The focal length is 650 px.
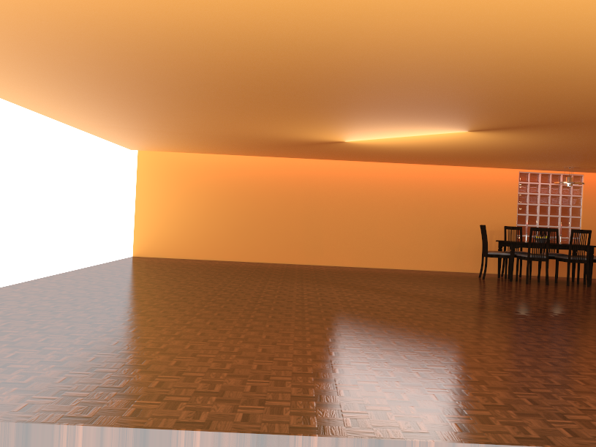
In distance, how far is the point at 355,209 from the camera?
1072cm

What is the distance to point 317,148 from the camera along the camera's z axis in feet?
28.7

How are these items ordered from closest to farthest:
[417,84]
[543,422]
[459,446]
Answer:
1. [459,446]
2. [543,422]
3. [417,84]

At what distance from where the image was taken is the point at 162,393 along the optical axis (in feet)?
9.16

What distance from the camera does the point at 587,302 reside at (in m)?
7.09

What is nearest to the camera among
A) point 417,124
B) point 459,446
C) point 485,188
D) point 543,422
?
point 459,446

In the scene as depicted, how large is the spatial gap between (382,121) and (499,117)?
108cm

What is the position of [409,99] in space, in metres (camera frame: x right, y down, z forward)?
(0.85, -0.94, 4.89)

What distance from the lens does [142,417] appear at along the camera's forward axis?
246 centimetres

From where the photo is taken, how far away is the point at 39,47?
3854mm

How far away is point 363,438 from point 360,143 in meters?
5.87

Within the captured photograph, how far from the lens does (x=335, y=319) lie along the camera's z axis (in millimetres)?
5062

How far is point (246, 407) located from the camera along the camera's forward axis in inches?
104

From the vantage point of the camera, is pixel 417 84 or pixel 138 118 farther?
pixel 138 118

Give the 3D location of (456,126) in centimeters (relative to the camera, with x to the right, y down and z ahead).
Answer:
(150, -92, 611)

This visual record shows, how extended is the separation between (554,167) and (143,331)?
24.8ft

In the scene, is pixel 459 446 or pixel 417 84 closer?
pixel 459 446

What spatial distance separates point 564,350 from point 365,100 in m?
2.31

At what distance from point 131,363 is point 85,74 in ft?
7.44

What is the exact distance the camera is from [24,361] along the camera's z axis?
3.25m

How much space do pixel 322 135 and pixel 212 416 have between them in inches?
203

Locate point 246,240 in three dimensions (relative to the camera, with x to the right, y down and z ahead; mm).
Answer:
(-845, 277, 10729)

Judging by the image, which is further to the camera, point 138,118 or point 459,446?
point 138,118
